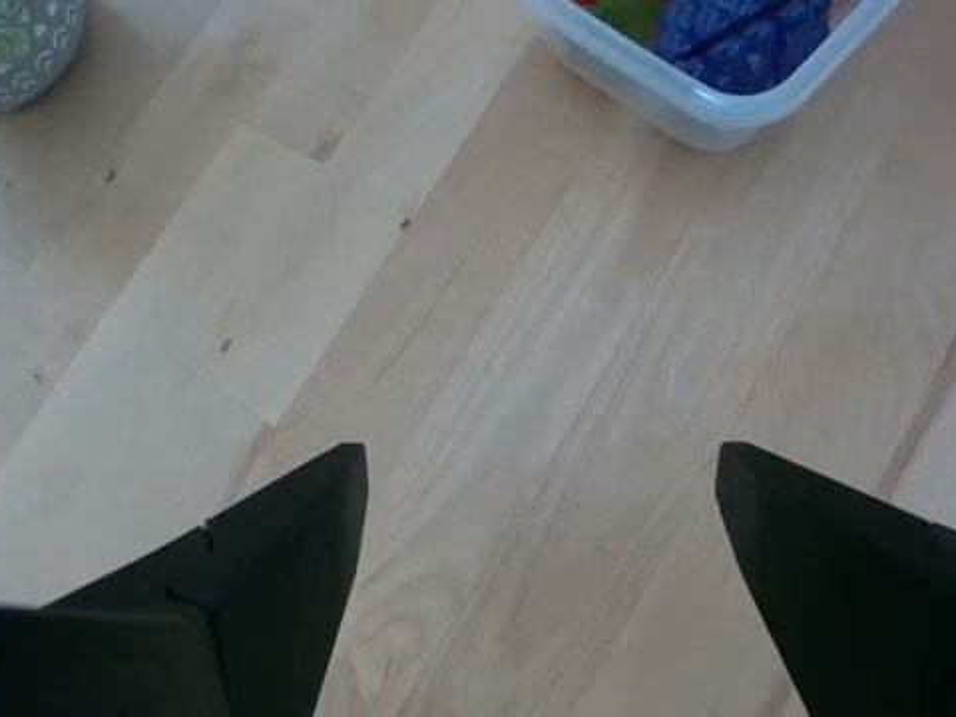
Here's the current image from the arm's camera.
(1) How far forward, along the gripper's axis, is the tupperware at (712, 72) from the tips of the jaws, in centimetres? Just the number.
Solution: 11.9
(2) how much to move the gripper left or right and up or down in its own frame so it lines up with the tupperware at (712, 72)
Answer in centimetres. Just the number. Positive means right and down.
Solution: [5.8, -7.2]
